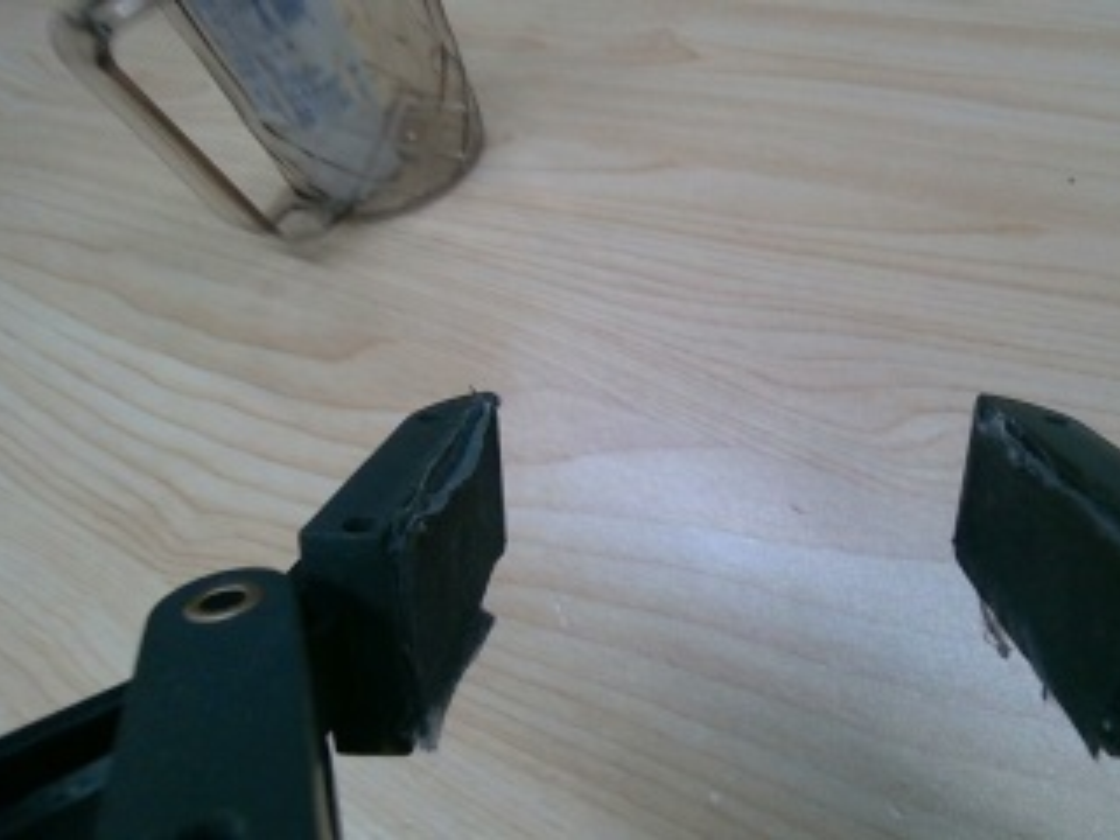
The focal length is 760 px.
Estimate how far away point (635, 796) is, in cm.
14.3
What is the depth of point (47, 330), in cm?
25.2
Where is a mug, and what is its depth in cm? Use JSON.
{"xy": [341, 71], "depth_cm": 21.6}
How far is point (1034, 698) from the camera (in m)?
0.142
